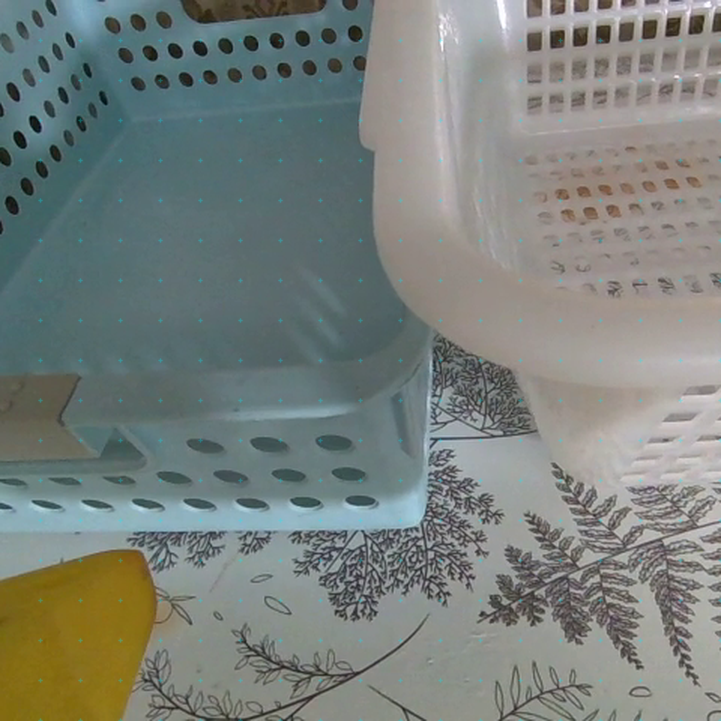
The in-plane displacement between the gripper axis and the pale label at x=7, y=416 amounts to 8 centimeters to the left and 2 centimeters up.
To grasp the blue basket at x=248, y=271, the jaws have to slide left.
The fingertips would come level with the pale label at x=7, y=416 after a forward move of 2 centimeters.
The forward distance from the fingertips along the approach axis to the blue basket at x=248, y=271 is 17 centimeters.
